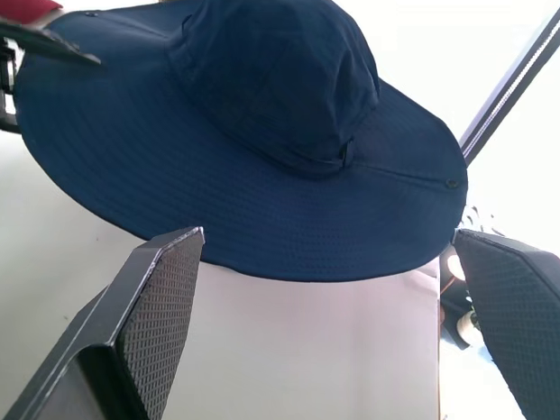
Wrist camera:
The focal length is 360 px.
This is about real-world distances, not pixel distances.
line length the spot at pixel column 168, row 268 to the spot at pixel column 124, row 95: 15.5 cm
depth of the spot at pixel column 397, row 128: 26.7 cm
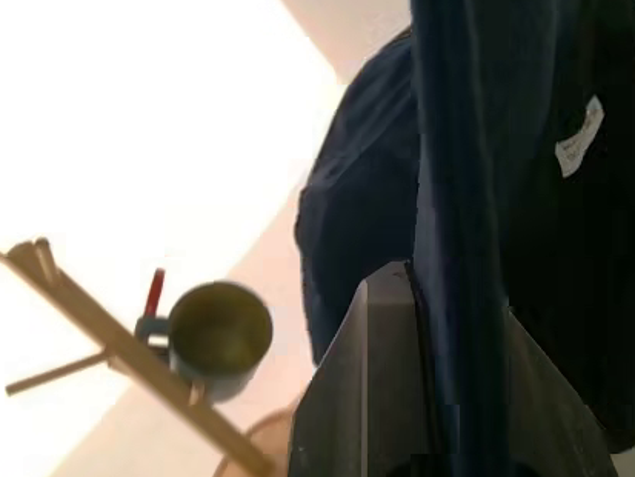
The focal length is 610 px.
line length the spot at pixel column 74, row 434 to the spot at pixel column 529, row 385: 81.8 cm
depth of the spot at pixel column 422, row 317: 7.6 cm
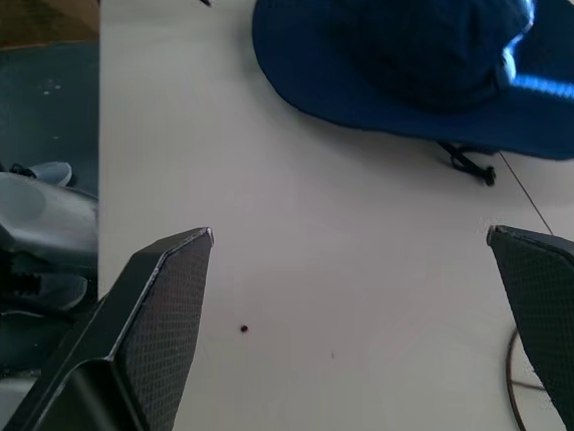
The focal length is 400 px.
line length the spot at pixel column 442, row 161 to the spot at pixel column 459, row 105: 5.6 cm
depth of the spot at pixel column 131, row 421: 6.2 cm
